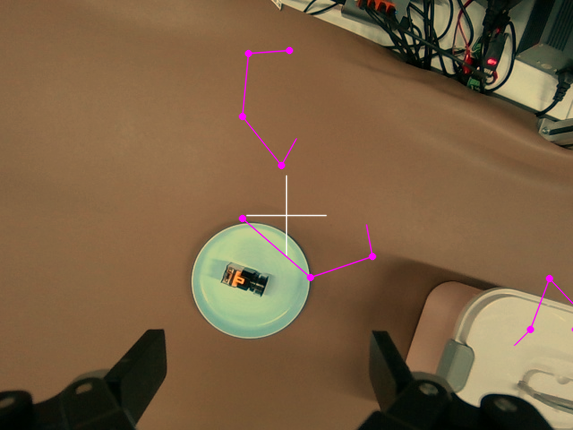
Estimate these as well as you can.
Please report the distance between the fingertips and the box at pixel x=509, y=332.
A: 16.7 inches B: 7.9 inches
A
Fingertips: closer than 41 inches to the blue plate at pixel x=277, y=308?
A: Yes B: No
A
